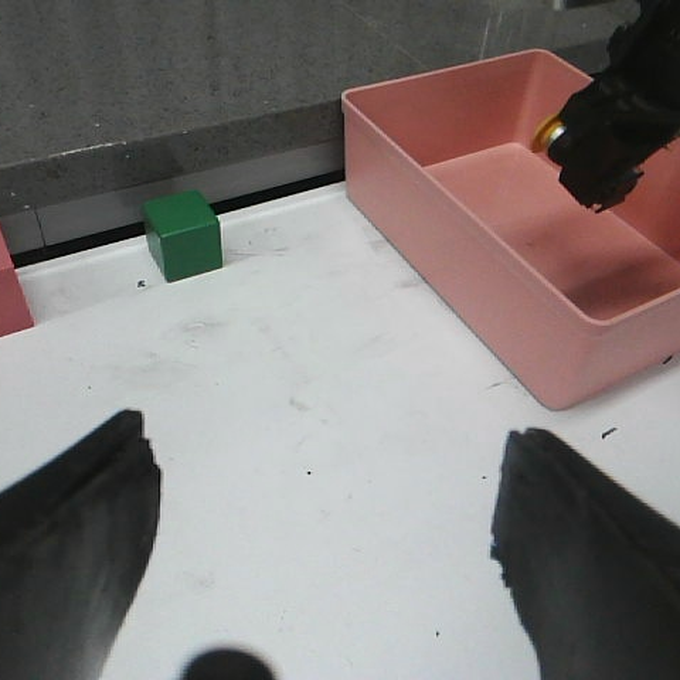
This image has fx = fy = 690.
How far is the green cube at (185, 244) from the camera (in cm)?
55.5
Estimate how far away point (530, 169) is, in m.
0.720
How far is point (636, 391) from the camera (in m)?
0.512
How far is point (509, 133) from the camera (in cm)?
74.3
